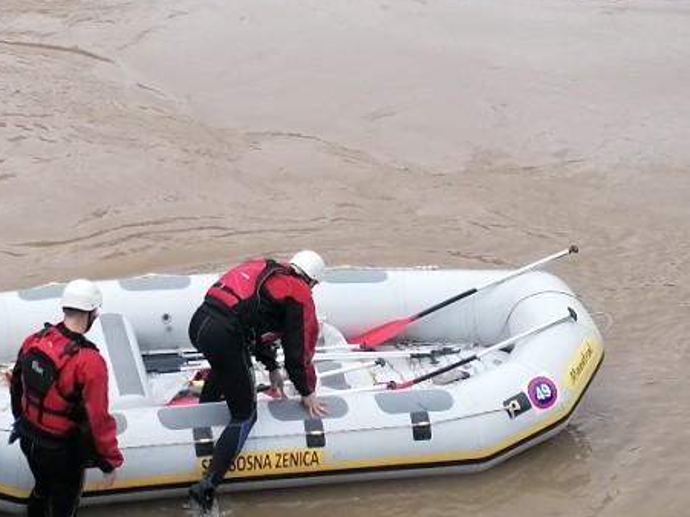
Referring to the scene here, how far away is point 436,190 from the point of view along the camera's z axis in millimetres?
11797

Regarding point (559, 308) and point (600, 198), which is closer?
point (559, 308)

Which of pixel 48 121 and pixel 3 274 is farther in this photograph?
pixel 48 121

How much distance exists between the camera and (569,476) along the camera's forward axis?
8.83 meters

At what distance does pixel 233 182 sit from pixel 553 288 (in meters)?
3.09

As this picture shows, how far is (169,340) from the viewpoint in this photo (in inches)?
351

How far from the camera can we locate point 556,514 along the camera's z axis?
336 inches

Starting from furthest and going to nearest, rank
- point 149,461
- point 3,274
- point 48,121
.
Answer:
point 48,121 → point 3,274 → point 149,461

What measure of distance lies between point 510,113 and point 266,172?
216cm

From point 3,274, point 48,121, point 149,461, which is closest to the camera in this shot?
point 149,461

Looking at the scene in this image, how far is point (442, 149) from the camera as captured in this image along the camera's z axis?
12371 millimetres

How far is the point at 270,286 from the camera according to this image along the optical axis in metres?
7.87

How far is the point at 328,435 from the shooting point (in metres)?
8.21

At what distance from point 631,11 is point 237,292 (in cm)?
789

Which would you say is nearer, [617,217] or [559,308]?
[559,308]

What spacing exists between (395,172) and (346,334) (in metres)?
2.93

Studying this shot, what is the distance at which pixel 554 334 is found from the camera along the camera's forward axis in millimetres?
8963

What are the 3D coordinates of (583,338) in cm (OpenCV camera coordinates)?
(124, 42, 901)

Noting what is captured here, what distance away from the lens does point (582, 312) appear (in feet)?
30.4

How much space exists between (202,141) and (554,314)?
3.97m

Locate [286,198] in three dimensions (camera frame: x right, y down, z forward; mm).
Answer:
(-402, -414, 11550)

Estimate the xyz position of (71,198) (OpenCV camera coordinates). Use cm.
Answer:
(-186, -41, 1139)

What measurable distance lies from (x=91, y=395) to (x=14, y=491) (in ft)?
3.01
